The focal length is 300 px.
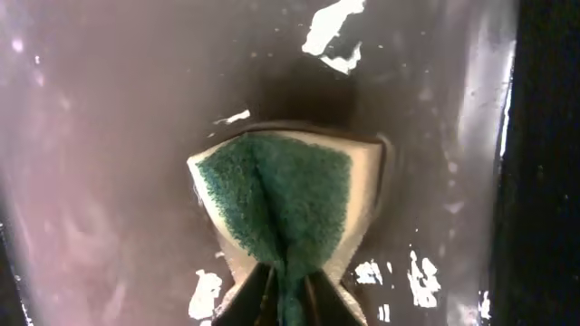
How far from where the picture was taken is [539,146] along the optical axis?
0.258 ft

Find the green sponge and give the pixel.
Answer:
(282, 189)

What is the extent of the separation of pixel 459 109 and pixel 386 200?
3.6 centimetres

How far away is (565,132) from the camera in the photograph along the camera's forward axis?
7.1 centimetres

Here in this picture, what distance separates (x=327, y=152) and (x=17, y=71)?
10.4cm

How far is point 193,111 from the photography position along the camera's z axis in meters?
0.095

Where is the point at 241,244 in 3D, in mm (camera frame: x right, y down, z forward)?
(-14, 25, 89)

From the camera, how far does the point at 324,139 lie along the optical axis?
0.090 meters

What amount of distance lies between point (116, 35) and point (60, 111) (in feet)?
0.107

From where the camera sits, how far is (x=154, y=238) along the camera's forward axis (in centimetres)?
10.6

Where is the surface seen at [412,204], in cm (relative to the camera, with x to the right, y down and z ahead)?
(4.2, 1.4, 9.8)

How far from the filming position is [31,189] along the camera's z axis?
0.104m

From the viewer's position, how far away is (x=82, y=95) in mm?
96

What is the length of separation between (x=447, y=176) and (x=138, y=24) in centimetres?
10.9

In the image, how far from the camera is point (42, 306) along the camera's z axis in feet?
0.373

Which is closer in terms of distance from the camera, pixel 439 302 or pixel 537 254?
pixel 537 254
